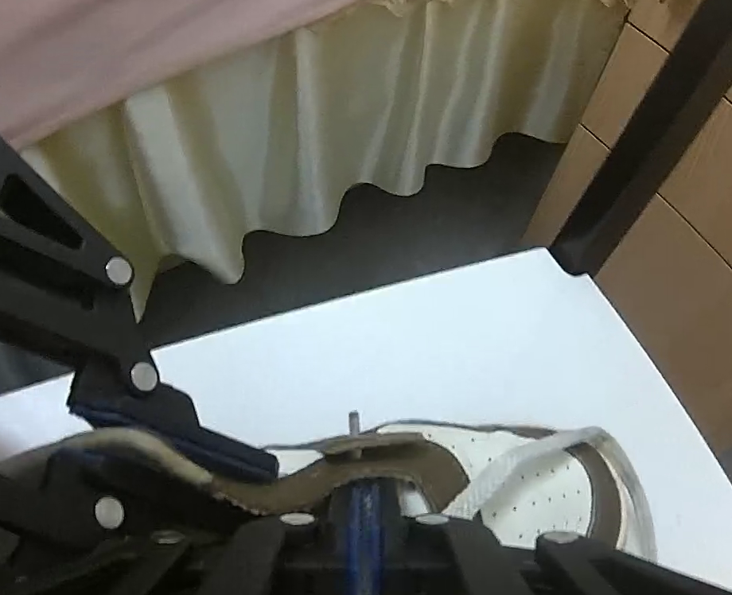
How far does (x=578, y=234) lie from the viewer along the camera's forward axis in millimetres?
322

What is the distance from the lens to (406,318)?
0.29m

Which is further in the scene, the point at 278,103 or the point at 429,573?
the point at 278,103

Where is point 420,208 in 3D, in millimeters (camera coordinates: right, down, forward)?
(81, -133, 881)

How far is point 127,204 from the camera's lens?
47.3 cm

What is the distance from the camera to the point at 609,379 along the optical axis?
0.29m

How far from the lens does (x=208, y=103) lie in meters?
0.46

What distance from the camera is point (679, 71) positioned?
236mm

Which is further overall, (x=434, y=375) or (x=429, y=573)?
(x=434, y=375)

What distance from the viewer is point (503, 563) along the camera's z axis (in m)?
0.08

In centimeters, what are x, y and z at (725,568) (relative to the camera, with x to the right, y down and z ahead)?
(18.0, 13.0, 23.4)

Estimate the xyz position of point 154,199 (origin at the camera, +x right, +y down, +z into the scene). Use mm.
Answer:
(-176, -85, 474)

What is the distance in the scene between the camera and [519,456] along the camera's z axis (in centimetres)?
14.8

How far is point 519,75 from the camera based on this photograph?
0.69 metres

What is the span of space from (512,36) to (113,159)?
44.4 cm

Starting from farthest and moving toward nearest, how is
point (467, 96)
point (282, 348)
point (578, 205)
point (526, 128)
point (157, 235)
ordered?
1. point (526, 128)
2. point (467, 96)
3. point (157, 235)
4. point (578, 205)
5. point (282, 348)

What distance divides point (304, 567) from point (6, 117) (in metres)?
0.39

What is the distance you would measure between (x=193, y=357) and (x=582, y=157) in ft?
1.82

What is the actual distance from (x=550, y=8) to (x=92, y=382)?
68.3 centimetres

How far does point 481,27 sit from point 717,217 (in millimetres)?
317

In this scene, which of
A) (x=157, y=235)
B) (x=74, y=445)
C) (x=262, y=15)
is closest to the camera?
(x=74, y=445)

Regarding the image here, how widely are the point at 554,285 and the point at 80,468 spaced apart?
26.9 centimetres
